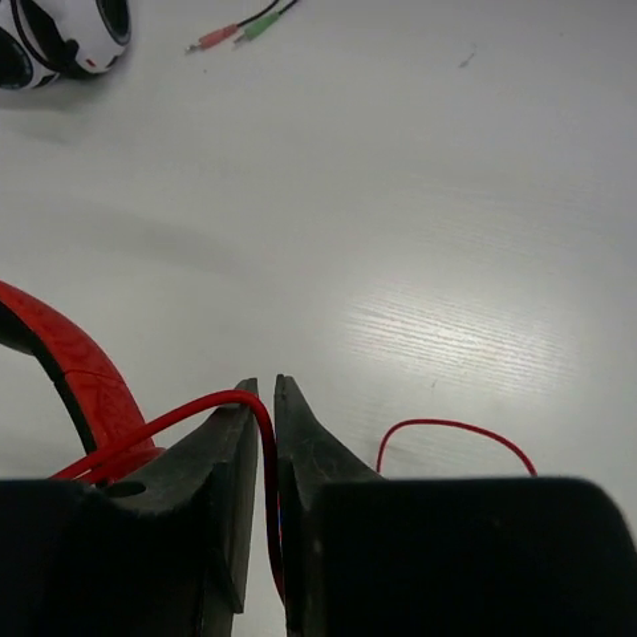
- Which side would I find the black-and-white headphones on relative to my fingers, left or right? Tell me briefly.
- My answer: left.
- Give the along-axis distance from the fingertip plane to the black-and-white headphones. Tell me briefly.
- Something like 32.2 centimeters.
